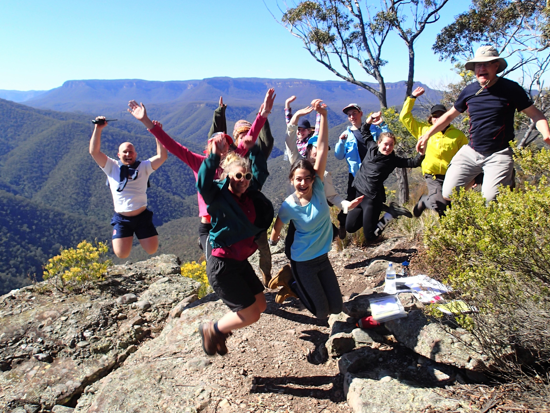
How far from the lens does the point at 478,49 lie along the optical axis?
11.1 ft

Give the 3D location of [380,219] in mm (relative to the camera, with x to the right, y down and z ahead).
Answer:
(1433, 181, 4768)

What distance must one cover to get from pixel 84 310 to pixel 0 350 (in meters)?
0.96

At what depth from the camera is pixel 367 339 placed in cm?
328

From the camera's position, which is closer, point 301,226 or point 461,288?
point 461,288

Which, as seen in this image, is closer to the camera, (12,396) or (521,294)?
(521,294)

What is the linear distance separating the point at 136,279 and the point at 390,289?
476 centimetres

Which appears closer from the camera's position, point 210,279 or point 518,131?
point 210,279

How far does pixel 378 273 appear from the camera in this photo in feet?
15.7

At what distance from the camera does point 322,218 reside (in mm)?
3176

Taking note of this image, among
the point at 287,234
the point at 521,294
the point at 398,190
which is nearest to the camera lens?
the point at 521,294

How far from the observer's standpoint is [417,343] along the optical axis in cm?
287

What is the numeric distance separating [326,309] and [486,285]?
1.36 meters

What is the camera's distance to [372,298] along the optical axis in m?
3.48

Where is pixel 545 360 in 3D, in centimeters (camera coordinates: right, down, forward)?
(174, 99, 224)

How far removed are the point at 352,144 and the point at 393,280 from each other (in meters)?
2.05

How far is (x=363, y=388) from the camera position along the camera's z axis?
2596 mm

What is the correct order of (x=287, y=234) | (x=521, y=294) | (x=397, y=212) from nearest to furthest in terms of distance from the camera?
1. (x=521, y=294)
2. (x=287, y=234)
3. (x=397, y=212)

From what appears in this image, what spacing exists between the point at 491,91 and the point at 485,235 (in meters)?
1.81

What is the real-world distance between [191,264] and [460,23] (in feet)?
44.8

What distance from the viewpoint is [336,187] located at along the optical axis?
55.6 metres

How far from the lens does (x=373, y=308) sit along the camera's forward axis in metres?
3.27

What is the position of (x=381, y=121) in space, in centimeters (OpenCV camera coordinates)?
(148, -118, 487)
